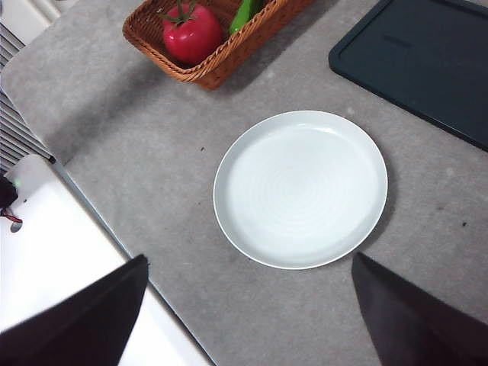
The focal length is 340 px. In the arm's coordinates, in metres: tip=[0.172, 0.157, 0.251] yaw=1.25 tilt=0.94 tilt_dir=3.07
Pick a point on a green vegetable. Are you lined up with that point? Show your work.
Green vegetable: pixel (242, 15)
Spot straight below the gripper: (328, 337)
Error right in the picture ≈ -0.067 m
Error up in the picture ≈ 0.395 m
Picture right, in the arm's axes = (cos(yaw), sin(yaw)) = (cos(1.25), sin(1.25)) = (0.315, 0.949)
Picture up, in the arm's axes = (-sin(yaw), cos(yaw)) = (-0.949, 0.315)
Move = error right * picture right + error up * picture up = -0.067 * (0.315, 0.949) + 0.395 * (-0.949, 0.315) = (-0.396, 0.061) m
Goal = tip + move = (0.172, 0.157) + (-0.396, 0.061) = (-0.224, 0.218) m
Length of the move = sqrt((-0.396)^2 + 0.061^2) = 0.401 m
Lined up (within 0.02 m)? 0.401 >= 0.02, so no
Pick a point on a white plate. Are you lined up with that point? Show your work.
White plate: pixel (300, 186)
Spot straight below the gripper: (328, 337)
Error right in the picture ≈ -0.013 m
Error up in the picture ≈ 0.152 m
Picture right, in the arm's axes = (cos(yaw), sin(yaw)) = (cos(1.25), sin(1.25)) = (0.315, 0.949)
Picture up, in the arm's axes = (-sin(yaw), cos(yaw)) = (-0.949, 0.315)
Move = error right * picture right + error up * picture up = -0.013 * (0.315, 0.949) + 0.152 * (-0.949, 0.315) = (-0.148, 0.036) m
Goal = tip + move = (0.172, 0.157) + (-0.148, 0.036) = (0.024, 0.193) m
Length of the move = sqrt((-0.148)^2 + 0.036^2) = 0.152 m
Lined up (within 0.02 m)? 0.152 >= 0.02, so no
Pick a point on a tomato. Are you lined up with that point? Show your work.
Tomato: pixel (192, 33)
Spot straight below the gripper: (328, 337)
Error right in the picture ≈ -0.128 m
Error up in the picture ≈ 0.354 m
Picture right, in the arm's axes = (cos(yaw), sin(yaw)) = (cos(1.25), sin(1.25)) = (0.315, 0.949)
Picture up, in the arm's axes = (-sin(yaw), cos(yaw)) = (-0.949, 0.315)
Move = error right * picture right + error up * picture up = -0.128 * (0.315, 0.949) + 0.354 * (-0.949, 0.315) = (-0.376, -0.010) m
Goal = tip + move = (0.172, 0.157) + (-0.376, -0.010) = (-0.204, 0.147) m
Length of the move = sqrt((-0.376)^2 + (-0.010)^2) = 0.376 m
Lined up (within 0.02 m)? 0.376 >= 0.02, so no
